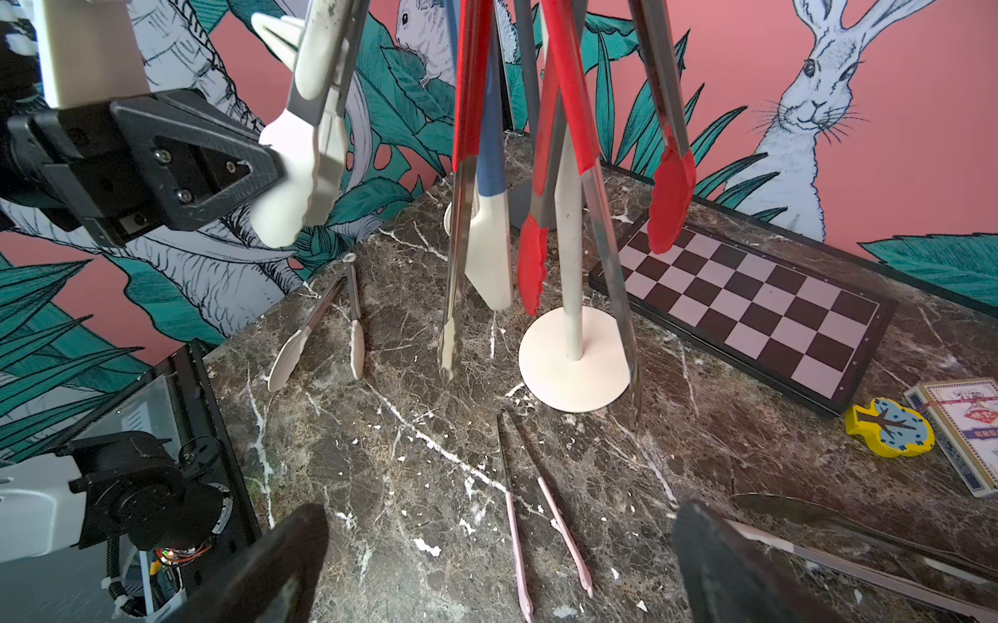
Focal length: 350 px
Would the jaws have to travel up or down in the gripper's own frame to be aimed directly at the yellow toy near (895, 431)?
down
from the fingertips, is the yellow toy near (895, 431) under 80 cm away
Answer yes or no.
yes
